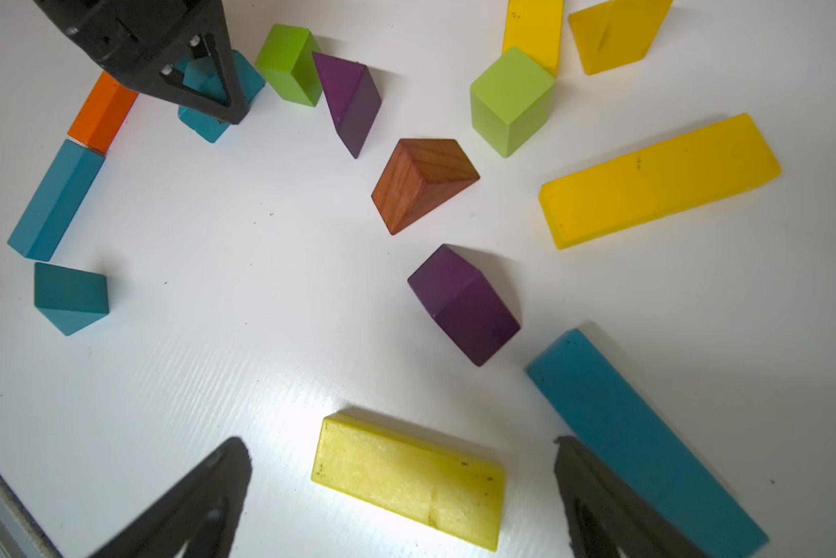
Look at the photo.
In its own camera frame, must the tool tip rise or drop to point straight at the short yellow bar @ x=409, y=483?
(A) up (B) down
(B)
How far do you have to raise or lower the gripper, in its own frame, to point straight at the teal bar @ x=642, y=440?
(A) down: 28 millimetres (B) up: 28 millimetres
(A)
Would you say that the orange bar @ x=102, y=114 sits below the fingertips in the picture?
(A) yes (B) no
(B)
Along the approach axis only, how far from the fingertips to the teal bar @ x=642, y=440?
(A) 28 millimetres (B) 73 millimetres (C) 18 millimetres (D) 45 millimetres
(A)
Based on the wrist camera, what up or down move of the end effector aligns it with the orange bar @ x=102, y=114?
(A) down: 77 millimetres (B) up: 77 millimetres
(B)
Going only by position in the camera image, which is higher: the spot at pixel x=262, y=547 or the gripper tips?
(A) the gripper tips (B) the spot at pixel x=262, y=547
(A)
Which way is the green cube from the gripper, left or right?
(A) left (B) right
(B)
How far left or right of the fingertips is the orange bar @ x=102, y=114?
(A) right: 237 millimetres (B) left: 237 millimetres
(B)
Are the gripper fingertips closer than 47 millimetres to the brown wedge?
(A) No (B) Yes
(A)
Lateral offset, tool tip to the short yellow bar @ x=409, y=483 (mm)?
right: 5 millimetres
